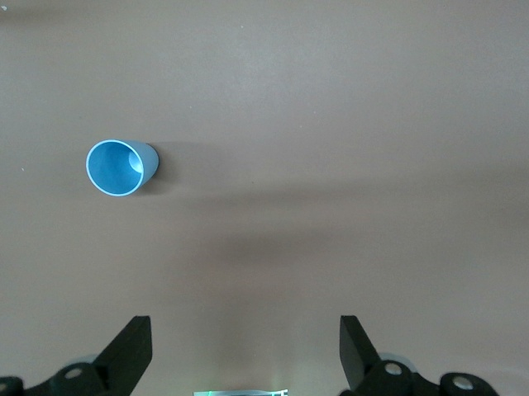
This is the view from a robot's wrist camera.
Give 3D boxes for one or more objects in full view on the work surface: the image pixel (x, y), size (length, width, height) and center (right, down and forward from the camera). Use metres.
- blue plastic cup: [117, 167], [0.080, 0.078, 0.096], [-0.210, -0.053, 0.499] m

